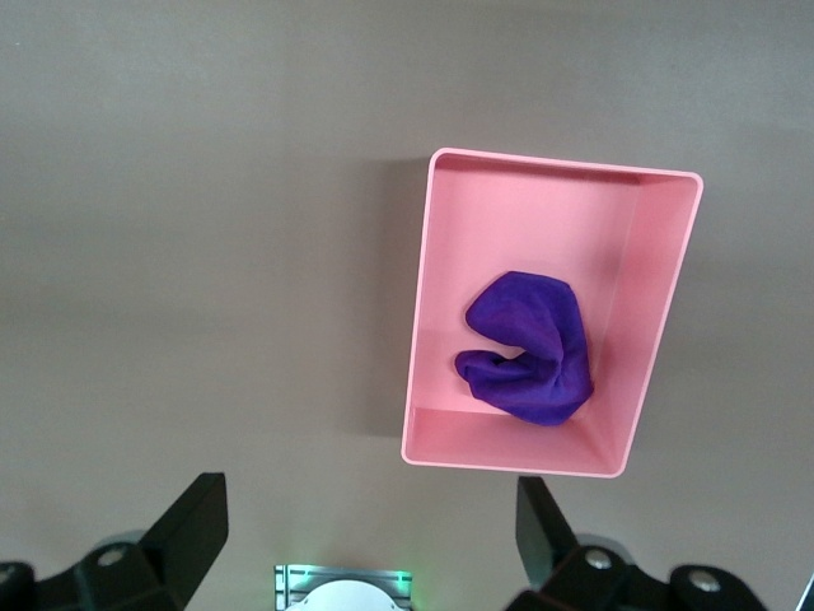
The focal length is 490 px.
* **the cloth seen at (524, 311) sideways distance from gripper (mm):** right 142
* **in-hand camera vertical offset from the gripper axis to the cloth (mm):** up 11
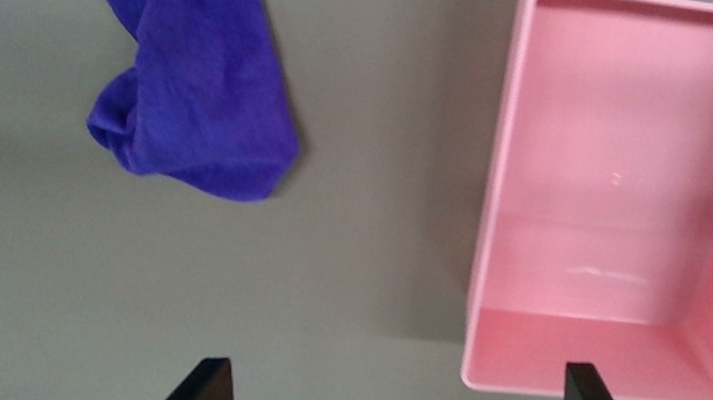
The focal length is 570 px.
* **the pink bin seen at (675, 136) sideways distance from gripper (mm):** right 215
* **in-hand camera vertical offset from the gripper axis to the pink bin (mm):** up 50
